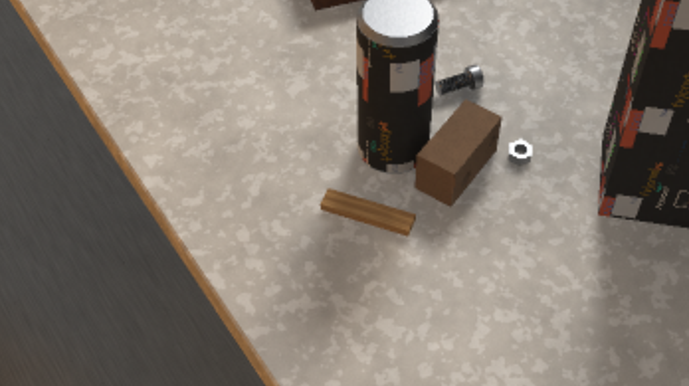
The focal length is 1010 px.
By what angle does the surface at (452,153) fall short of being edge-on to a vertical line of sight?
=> 90°.
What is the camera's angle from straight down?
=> 38°.
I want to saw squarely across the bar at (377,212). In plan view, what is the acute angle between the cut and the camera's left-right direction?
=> 67°.
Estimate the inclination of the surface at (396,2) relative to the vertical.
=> 90°.
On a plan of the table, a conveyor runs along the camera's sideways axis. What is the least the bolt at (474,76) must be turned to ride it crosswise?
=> 69°.
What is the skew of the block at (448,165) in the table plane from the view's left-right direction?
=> 55°.
